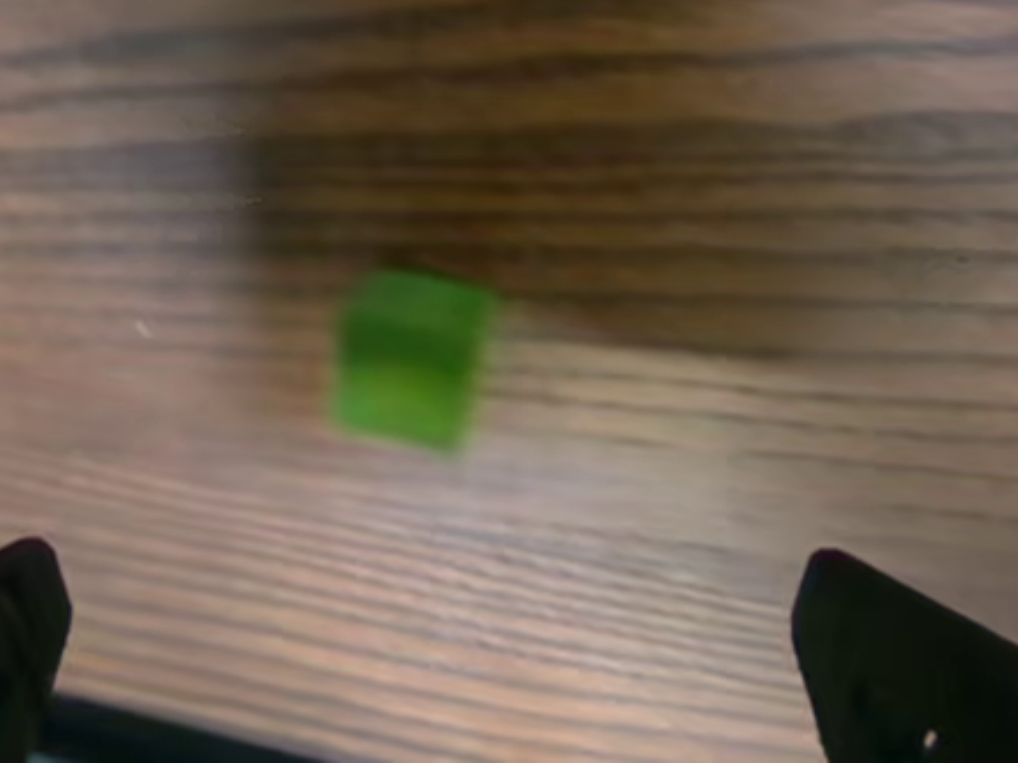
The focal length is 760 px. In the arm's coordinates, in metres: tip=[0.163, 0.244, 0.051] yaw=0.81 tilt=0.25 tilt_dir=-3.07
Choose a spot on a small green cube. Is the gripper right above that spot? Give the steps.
Small green cube: pixel (412, 359)
Spot straight below the gripper: (492, 394)
Error right in the image ≈ -0.013 m
Error up in the image ≈ 0.015 m
Image right, in the arm's axes = (cos(yaw), sin(yaw)) = (cos(0.81), sin(0.81)) = (0.689, 0.724)
Image up, in the arm's axes = (-sin(yaw), cos(yaw)) = (-0.724, 0.689)
Move = error right · image right + error up · image up = -0.013 · (0.689, 0.724) + 0.015 · (-0.724, 0.689) = (-0.020, 0.001) m
Goal = tip + move = (0.163, 0.244) + (-0.020, 0.001) = (0.143, 0.245) m
Length of the move = √((-0.020)² + 0.001²) = 0.02002 m
Lined up (within 0.02 m)? 0.02002 ≥ 0.02, so no
